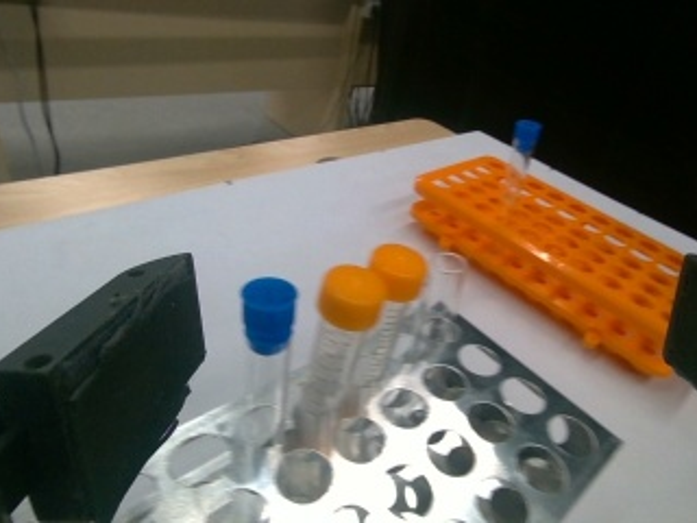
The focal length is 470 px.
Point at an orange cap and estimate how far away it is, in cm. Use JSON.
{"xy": [353, 295], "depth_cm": 14.4}
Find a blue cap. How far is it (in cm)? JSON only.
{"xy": [268, 293], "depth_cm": 13.7}
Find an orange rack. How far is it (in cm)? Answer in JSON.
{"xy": [589, 269], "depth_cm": 34.6}
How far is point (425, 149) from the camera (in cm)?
59.4
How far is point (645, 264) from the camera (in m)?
0.365
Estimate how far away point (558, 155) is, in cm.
124.8
